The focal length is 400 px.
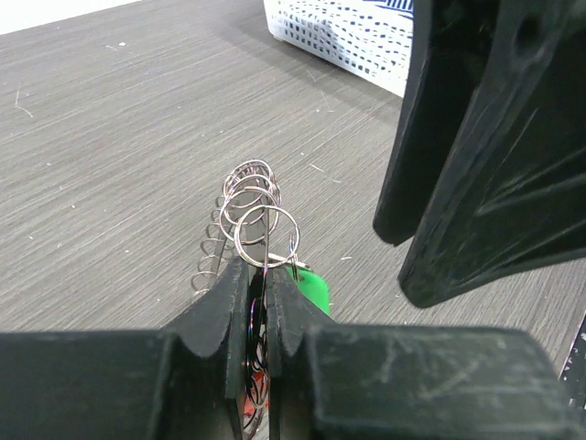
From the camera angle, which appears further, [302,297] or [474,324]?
[474,324]

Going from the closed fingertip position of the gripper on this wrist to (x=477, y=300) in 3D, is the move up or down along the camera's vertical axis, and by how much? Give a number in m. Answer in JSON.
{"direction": "down", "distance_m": 0.048}

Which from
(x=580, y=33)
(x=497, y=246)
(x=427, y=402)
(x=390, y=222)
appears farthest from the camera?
(x=390, y=222)

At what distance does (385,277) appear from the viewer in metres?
0.340

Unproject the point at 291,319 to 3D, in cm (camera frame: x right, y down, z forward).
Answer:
(0.0, 2.2, 8.8)

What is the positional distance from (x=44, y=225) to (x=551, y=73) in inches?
13.59

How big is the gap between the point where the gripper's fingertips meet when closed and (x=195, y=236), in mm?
197

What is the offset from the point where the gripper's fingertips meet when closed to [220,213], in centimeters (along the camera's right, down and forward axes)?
(-5.0, -2.5, 19.4)

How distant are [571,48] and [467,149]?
29mm

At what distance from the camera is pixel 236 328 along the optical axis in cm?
8.4

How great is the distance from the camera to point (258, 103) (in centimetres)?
47.7

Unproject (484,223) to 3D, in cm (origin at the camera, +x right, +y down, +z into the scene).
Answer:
(5.3, 0.1, 11.4)

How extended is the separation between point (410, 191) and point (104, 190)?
29.2cm

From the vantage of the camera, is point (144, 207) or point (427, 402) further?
point (144, 207)

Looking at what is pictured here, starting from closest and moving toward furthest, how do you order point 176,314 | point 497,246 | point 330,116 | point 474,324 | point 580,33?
point 580,33, point 497,246, point 176,314, point 474,324, point 330,116

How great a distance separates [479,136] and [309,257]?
0.245m

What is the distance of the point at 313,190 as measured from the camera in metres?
0.395

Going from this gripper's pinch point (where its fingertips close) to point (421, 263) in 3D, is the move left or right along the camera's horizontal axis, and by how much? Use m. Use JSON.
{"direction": "right", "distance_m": 0.052}

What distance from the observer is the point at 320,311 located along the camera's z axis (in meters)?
0.096

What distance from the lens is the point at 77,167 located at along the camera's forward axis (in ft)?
1.181

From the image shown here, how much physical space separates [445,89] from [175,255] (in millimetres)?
243

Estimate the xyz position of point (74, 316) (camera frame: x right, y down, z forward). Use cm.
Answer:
(-15.5, 6.9, 26.8)

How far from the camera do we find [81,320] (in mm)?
268

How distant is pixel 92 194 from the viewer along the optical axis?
342 mm

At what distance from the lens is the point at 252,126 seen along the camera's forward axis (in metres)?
0.445

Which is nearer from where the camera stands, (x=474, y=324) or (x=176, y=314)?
(x=176, y=314)

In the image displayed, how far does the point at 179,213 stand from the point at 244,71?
25.8 centimetres
